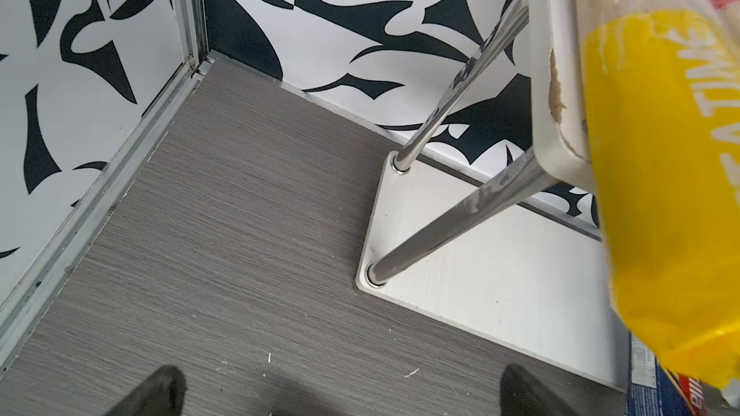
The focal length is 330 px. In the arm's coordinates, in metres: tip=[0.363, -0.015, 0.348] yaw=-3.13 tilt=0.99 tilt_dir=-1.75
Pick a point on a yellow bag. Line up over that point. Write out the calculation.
Yellow bag: at (677, 174)
Going straight down, the gripper lands at: (255, 389)
Gap right in the picture ~ 0.110 m
Gap up in the picture ~ 0.059 m
Picture right, in the arm's axes = (cos(yaw), sin(yaw)) = (cos(-3.13), sin(-3.13)) = (-1.000, -0.012)
Picture up, in the arm's axes = (-sin(yaw), cos(yaw)) = (0.012, -1.000)
Move = gap right * picture right + gap up * picture up = 0.110 * (-1.000, -0.012) + 0.059 * (0.012, -1.000) = (-0.109, -0.060) m
Goal = tip + move = (0.363, -0.015) + (-0.109, -0.060) = (0.254, -0.075) m
Distance to move = sqrt((-0.109)**2 + (-0.060)**2) = 0.124 m
Lined up before moving (within 0.02 m)? 0.124 >= 0.02, so no
